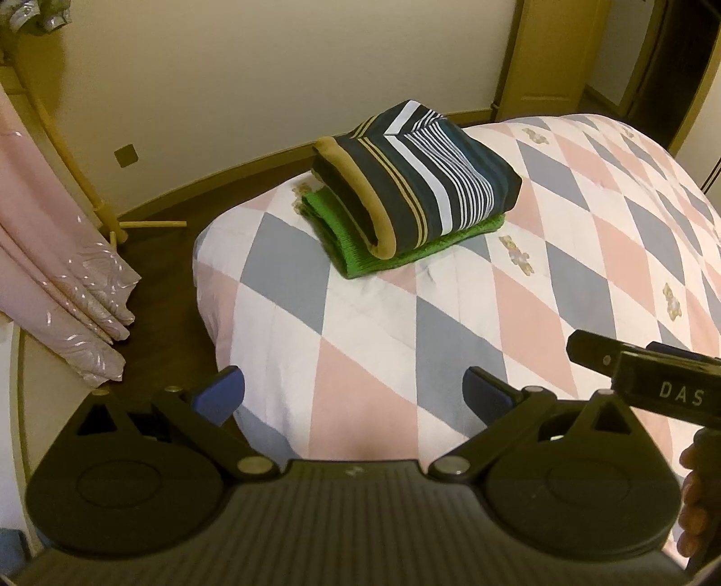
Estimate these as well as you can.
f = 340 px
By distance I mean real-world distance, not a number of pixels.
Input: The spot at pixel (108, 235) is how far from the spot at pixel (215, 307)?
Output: The spot at pixel (108, 235) lies at a distance from the spot at pixel (215, 307) of about 99.7 centimeters.
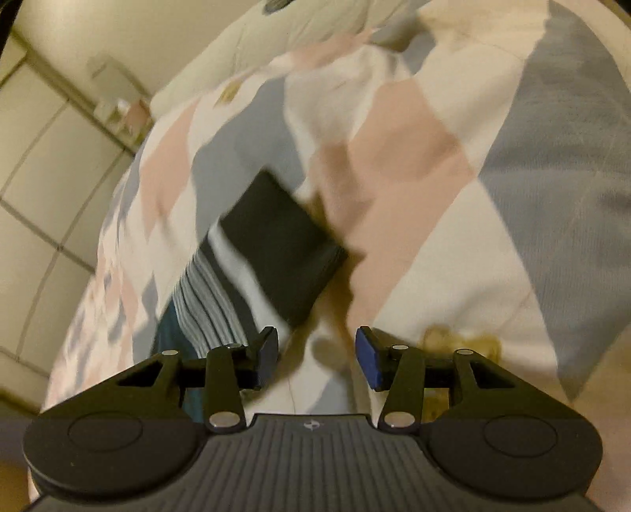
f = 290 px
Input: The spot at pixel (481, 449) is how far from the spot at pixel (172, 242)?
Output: The spot at pixel (481, 449) lies at a distance from the spot at pixel (172, 242) of about 28.8 centimeters.
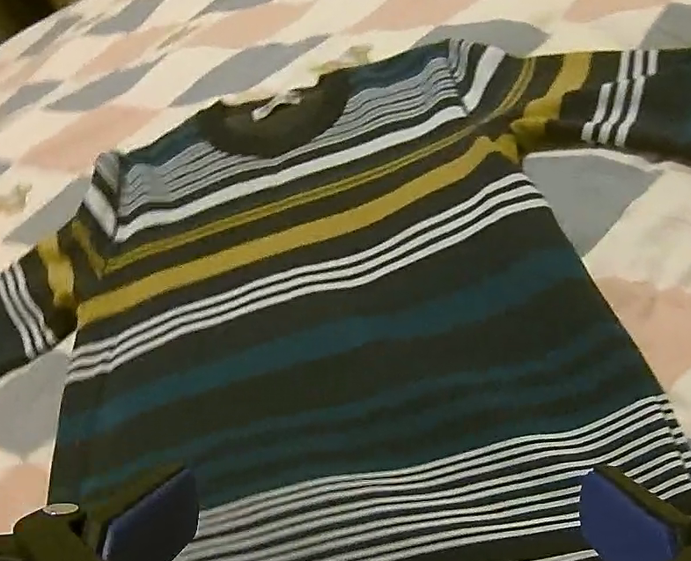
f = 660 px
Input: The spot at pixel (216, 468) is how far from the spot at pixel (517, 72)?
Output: The spot at pixel (216, 468) lies at a distance from the spot at pixel (517, 72) of about 47.7 centimeters.
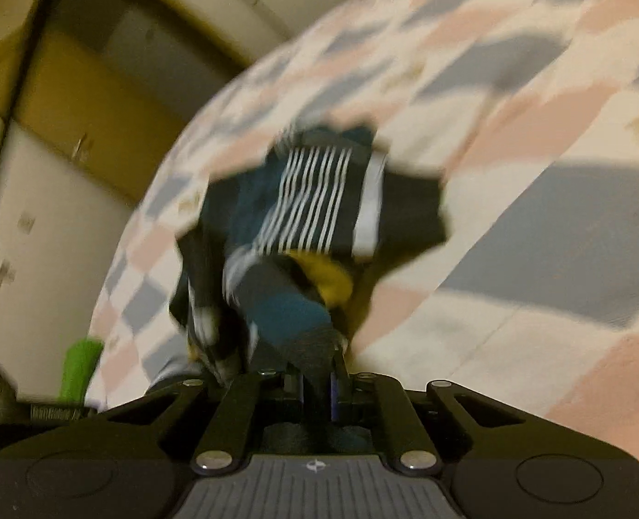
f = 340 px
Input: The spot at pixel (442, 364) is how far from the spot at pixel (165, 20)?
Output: The spot at pixel (442, 364) lies at a distance from the spot at pixel (165, 20) of about 370.2 centimeters.
